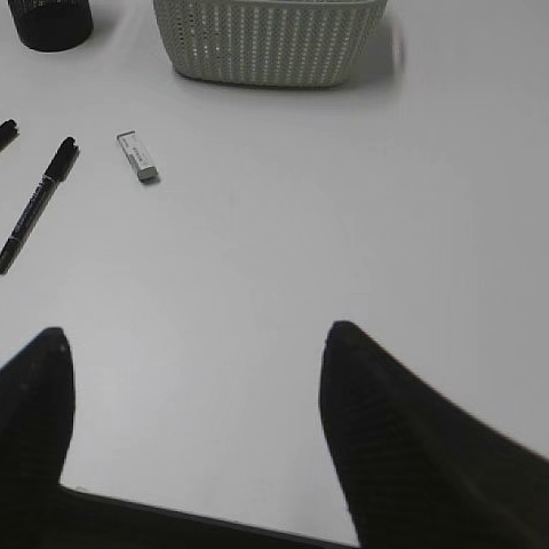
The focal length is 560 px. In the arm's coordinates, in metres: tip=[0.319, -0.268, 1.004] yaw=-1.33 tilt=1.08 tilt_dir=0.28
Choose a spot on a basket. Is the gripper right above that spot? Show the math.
Basket: at (255, 42)
Spot straight below the gripper: below the image
Error right in the image ≈ 0.043 m
Error up in the image ≈ 0.379 m
Image right, in the arm's axes = (cos(yaw), sin(yaw)) = (cos(-1.33), sin(-1.33)) = (0.238, -0.971)
Image up, in the arm's axes = (-sin(yaw), cos(yaw)) = (0.971, 0.238)
Move = error right · image right + error up · image up = 0.043 · (0.238, -0.971) + 0.379 · (0.971, 0.238) = (0.378, 0.048) m
Goal = tip + move = (0.319, -0.268) + (0.378, 0.048) = (0.697, -0.220) m
Length of the move = √(0.378² + 0.048²) = 0.381 m
Lined up (within 0.02 m)? 0.381 ≥ 0.02, so no
